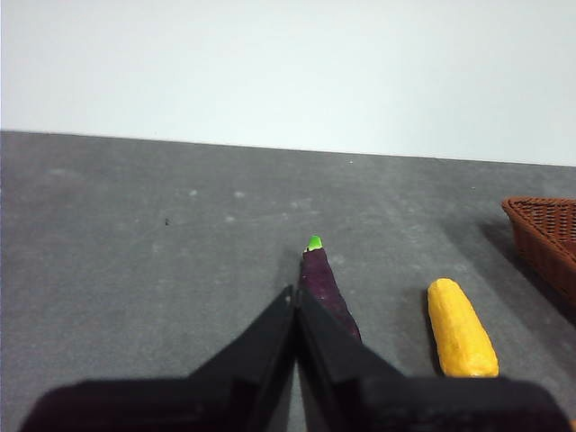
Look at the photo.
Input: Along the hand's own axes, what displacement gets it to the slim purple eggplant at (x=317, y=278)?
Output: Right 2.2 cm, then down 12.1 cm, then forward 23.2 cm.
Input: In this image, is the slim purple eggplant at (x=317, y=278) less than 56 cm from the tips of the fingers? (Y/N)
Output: Y.
